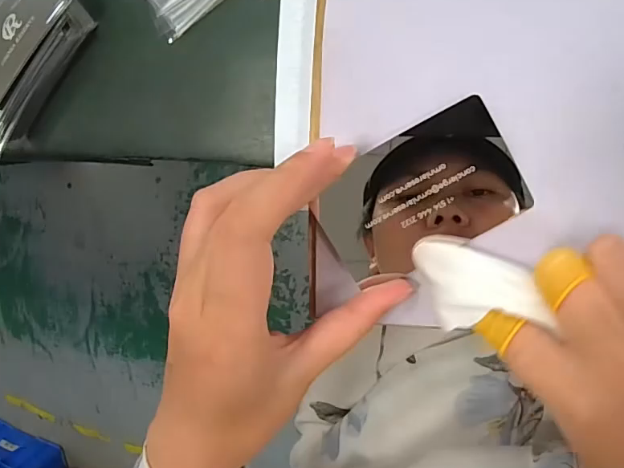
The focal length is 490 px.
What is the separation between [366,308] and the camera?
0.664ft

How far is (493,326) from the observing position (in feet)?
0.59

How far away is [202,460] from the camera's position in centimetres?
20.0

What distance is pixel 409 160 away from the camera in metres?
0.43

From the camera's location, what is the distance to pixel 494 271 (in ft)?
0.60

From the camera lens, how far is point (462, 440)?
0.29 meters

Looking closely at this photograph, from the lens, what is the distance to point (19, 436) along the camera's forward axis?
1.39m

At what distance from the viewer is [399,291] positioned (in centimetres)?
20.6

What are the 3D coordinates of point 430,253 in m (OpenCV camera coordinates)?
(0.049, 0.008, 0.199)

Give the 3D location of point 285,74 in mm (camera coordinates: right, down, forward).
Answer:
(-15, -76, 227)

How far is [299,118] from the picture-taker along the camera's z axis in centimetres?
22.9

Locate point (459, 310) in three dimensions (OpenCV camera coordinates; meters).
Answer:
(0.058, 0.030, 0.187)
